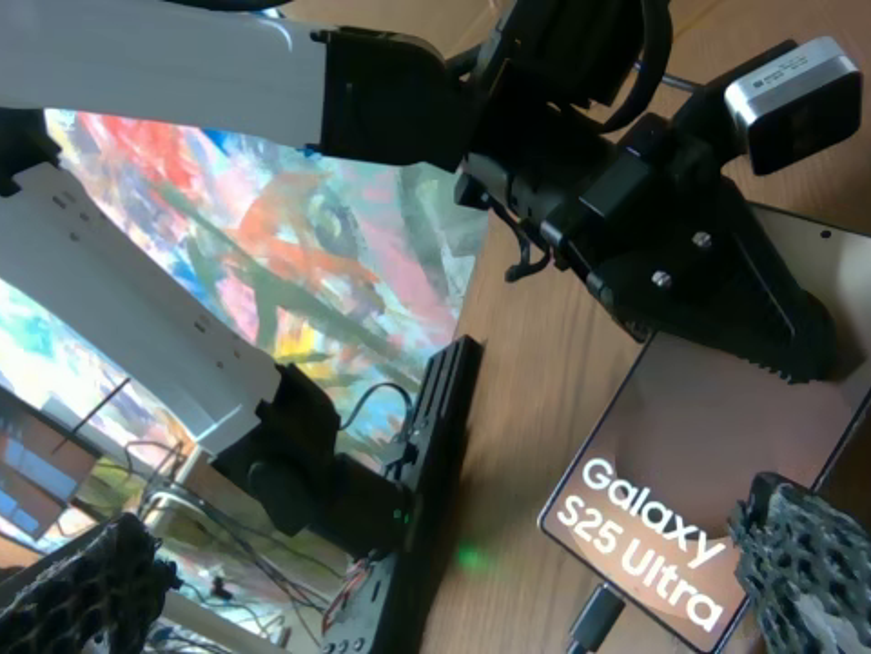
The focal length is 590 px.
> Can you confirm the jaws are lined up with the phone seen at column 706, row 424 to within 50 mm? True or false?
False
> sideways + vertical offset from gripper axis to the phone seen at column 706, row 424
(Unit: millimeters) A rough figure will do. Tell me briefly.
It's 102 mm to the right and 51 mm down.
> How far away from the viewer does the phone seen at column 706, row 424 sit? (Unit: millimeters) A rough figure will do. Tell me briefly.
I'd estimate 214 mm.
